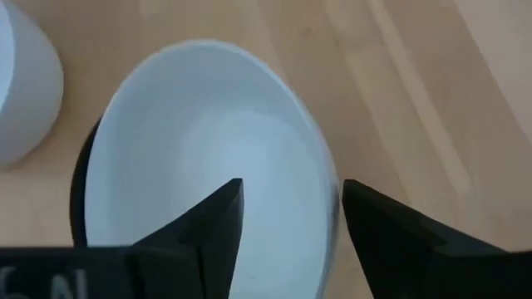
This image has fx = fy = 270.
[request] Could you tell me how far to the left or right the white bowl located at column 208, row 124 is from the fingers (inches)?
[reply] 1.8 in to the left.
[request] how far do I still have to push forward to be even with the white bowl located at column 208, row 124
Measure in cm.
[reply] 6.2 cm.
